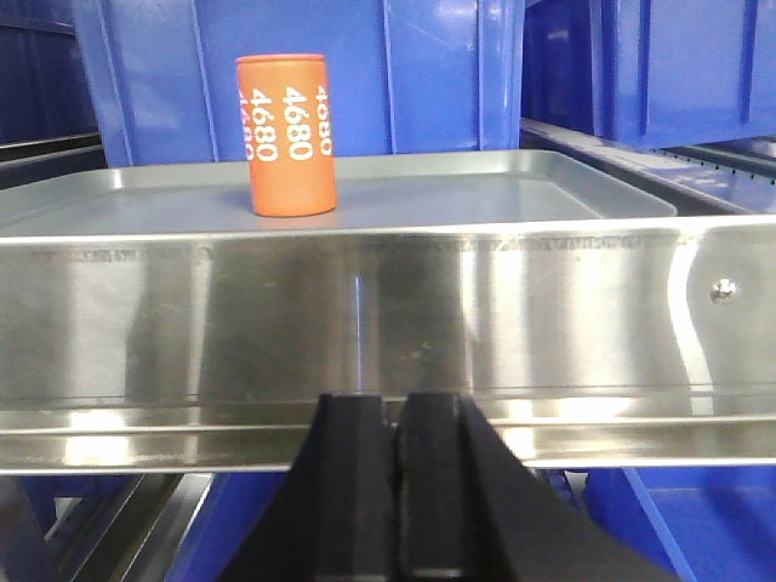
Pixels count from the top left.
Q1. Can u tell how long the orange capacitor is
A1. It comes to about 82 millimetres.

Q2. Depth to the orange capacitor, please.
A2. Roughly 306 millimetres from the viewpoint.

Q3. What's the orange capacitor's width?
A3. 46 millimetres wide.

